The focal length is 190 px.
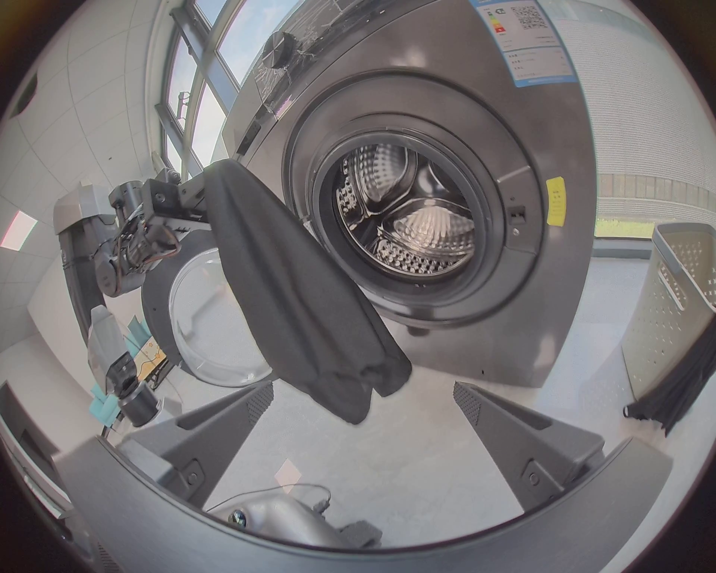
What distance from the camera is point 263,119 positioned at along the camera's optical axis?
25.1 cm

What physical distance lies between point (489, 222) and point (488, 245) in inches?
1.33

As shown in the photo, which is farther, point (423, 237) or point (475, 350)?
point (423, 237)

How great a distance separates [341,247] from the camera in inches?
17.27

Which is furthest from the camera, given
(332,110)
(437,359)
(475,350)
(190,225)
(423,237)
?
(423,237)

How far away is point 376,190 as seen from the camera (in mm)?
597

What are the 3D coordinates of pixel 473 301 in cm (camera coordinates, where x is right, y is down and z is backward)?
(20.3, 2.7, -31.0)

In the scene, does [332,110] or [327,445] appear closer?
[332,110]

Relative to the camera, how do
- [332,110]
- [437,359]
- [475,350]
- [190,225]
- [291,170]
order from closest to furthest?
[190,225], [332,110], [291,170], [475,350], [437,359]

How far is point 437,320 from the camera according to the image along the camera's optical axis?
0.393 metres

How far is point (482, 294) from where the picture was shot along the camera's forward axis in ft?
0.958

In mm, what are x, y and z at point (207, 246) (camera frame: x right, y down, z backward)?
(-309, -81, -330)

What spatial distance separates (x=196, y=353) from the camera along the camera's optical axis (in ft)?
1.177

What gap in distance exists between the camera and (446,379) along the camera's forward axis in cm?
52.0

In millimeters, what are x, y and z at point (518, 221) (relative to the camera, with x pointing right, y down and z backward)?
(195, -79, -188)

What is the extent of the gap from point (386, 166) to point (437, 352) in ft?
1.792

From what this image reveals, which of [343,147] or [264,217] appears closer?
[264,217]

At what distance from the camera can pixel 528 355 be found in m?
0.298

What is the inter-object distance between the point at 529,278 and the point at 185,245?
60.1 cm

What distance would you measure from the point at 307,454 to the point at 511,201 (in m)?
0.805

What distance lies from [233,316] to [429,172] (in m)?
0.611

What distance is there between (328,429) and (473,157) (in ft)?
2.508

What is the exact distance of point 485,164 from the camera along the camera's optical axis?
0.563ft
